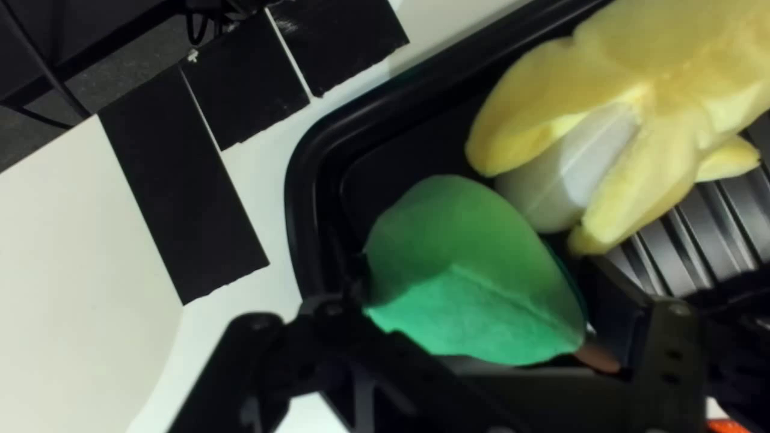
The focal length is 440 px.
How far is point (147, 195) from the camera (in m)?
0.219
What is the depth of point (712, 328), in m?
0.117
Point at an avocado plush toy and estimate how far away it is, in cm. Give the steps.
Position in the image: (474, 292)
Edges: (366, 253), (569, 282)
Span in the image = √((569 − 366)² + (282 − 253)²) = 205 px
Real span ≈ 6.8 cm
Distance from the camera = focal length × real span / span in the image = 440 × 6.8 / 205 = 14.6 cm
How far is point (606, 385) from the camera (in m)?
0.092
